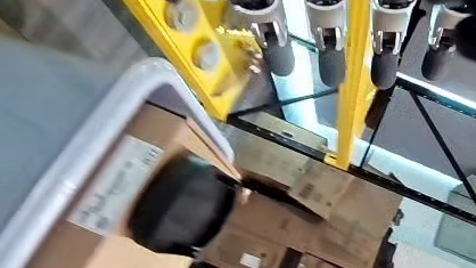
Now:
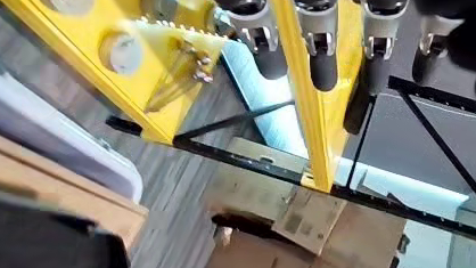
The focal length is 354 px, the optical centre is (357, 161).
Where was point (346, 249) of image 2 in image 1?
[349, 216]
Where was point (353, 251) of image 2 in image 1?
[354, 219]
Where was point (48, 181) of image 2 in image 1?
[207, 157]
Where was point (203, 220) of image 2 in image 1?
hidden
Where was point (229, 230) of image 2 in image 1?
[248, 191]
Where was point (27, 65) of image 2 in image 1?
[130, 54]
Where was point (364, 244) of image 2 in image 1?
[365, 214]
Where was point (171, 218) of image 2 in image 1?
hidden
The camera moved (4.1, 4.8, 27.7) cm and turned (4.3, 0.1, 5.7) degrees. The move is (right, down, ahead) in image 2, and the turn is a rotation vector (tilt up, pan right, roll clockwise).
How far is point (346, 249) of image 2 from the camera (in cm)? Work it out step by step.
Match in image 1: (349, 216)
Lens distortion: small
Without the rotation = (349, 216) rotated by (-4.3, -0.1, -5.7) degrees = (355, 244)
Disparity in x = 355 - 346 = 9 px, too small to triangulate
Depth by eye: about 162.8 cm
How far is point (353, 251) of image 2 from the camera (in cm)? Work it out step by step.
Match in image 1: (354, 219)
Lens distortion: small
Without the rotation = (354, 219) rotated by (-4.3, -0.1, -5.7) degrees = (361, 247)
Disparity in x = 361 - 353 = 8 px, too small to triangulate
Depth by eye: about 162.8 cm
